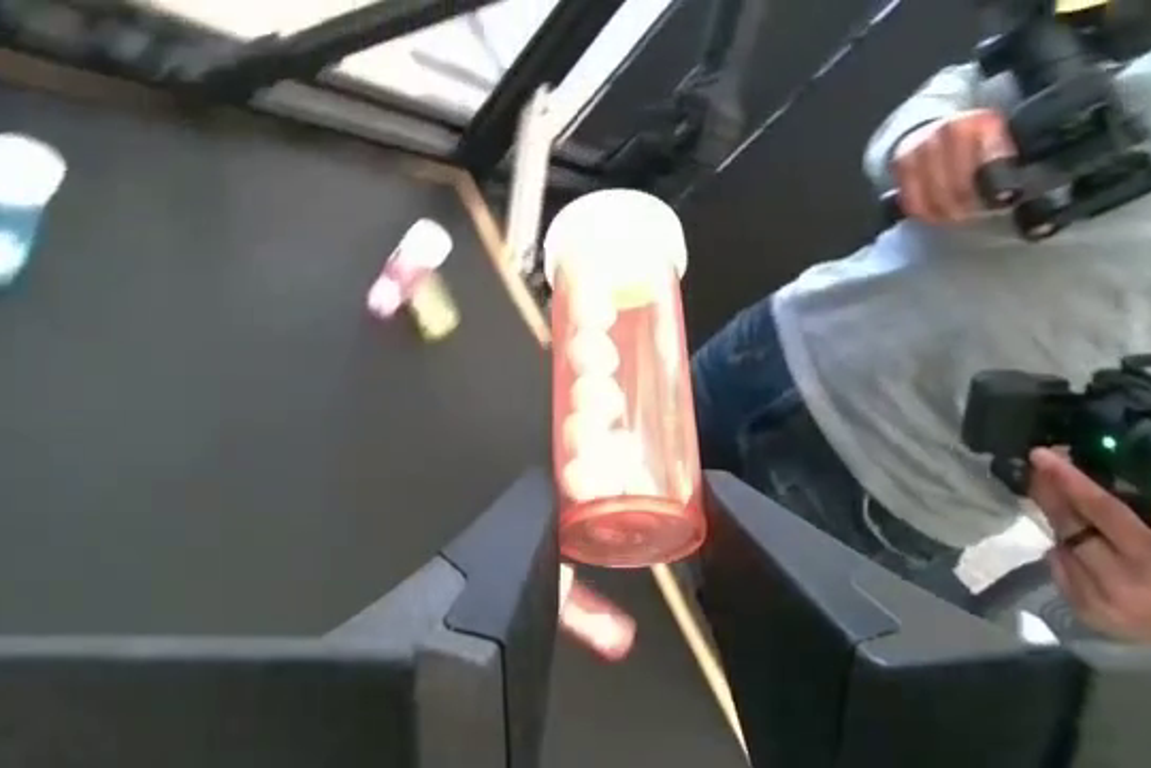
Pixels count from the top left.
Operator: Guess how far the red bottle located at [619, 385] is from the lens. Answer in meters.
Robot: 0.110 meters
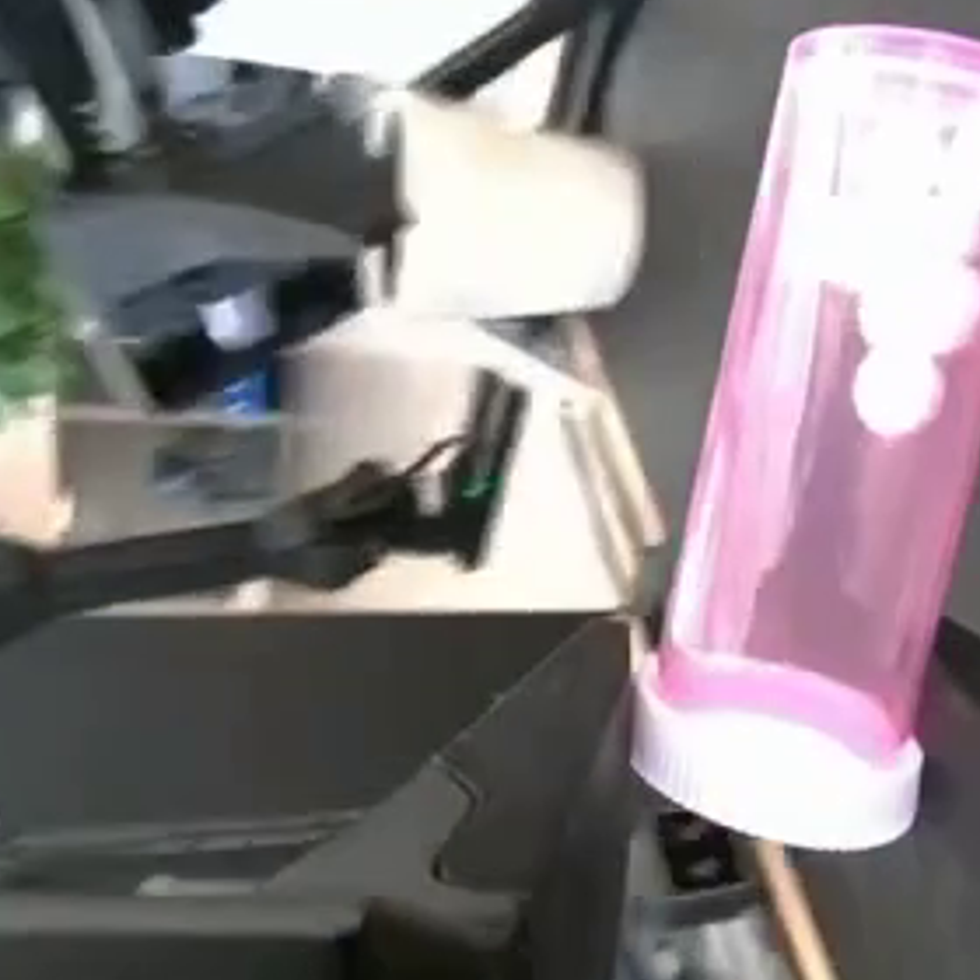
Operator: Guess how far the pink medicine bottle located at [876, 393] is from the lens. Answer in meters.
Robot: 0.087 meters
